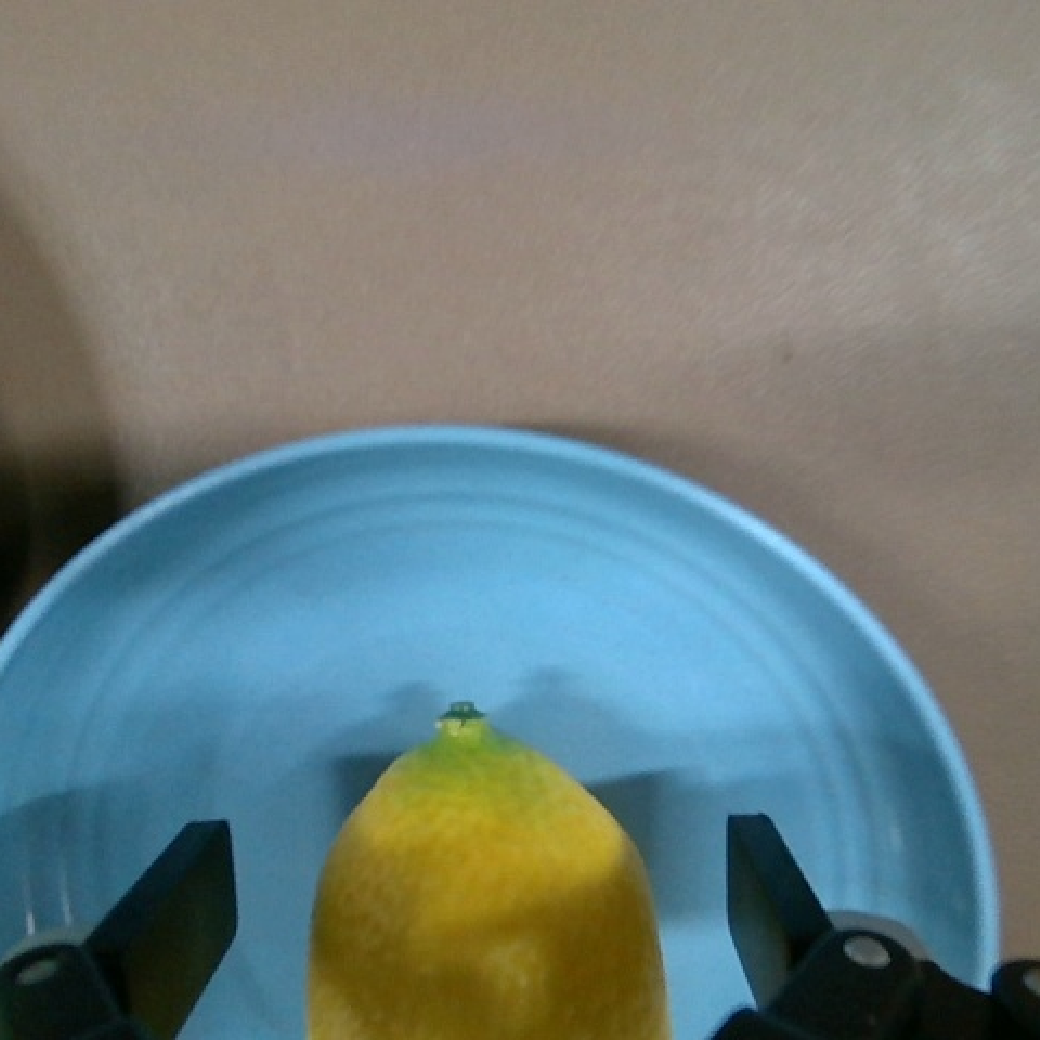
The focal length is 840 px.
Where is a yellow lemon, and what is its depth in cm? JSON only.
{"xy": [486, 900], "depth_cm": 12.1}
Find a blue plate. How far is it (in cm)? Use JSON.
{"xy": [274, 629], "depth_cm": 16.2}
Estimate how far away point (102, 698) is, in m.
0.160
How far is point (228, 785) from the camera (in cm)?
16.9
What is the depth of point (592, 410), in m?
0.163
